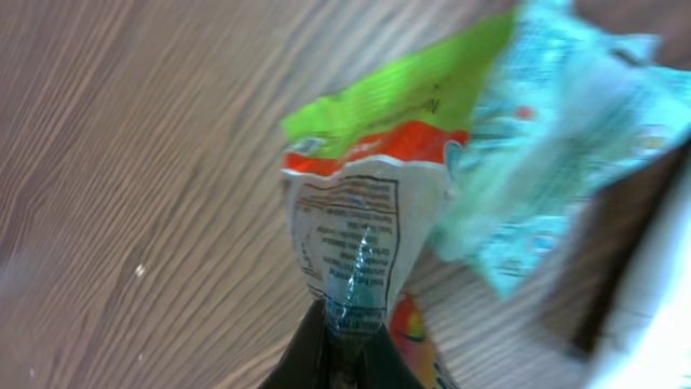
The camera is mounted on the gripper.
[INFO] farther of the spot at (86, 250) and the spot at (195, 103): the spot at (86, 250)
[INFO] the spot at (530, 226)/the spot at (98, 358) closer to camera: the spot at (530, 226)
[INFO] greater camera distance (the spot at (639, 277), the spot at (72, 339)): the spot at (72, 339)
